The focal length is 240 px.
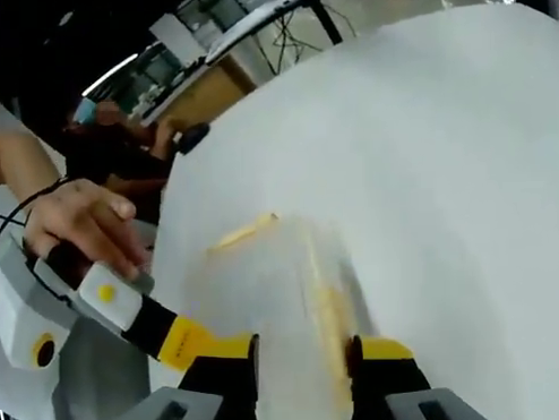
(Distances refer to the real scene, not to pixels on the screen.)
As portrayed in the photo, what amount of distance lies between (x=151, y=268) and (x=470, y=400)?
47.6 cm

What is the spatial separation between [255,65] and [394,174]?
7.298 ft

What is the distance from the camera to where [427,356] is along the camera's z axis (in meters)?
0.118

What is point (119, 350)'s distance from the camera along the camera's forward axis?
0.267m

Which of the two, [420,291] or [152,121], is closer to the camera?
[420,291]

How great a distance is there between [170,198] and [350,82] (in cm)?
41.0

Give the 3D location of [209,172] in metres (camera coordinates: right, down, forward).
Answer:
(-0.126, -0.068, 0.418)

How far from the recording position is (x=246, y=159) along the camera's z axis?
1.201 feet

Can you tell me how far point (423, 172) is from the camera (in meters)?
0.189

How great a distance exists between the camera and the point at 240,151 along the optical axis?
0.390 m

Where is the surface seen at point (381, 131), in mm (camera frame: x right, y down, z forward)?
(112, -90, 241)

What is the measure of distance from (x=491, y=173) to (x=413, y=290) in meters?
0.128

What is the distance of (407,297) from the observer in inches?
5.83

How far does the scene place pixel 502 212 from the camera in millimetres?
129

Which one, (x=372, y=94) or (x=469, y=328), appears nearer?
(x=469, y=328)

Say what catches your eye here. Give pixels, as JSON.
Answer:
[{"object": "yellow latch", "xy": [330, 319]}]

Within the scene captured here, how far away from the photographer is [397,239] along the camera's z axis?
17.5cm
